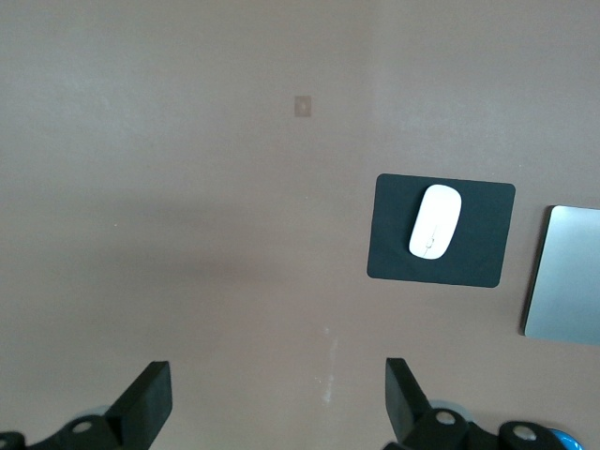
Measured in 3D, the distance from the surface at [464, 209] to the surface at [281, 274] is 30 cm.
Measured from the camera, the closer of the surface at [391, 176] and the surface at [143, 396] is the surface at [143, 396].
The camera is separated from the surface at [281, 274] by 58 cm.
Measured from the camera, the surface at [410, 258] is 56 cm away.
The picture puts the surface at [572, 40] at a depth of 50 cm.
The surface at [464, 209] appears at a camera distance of 55 cm.
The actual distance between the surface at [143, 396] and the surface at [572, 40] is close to 65 cm.
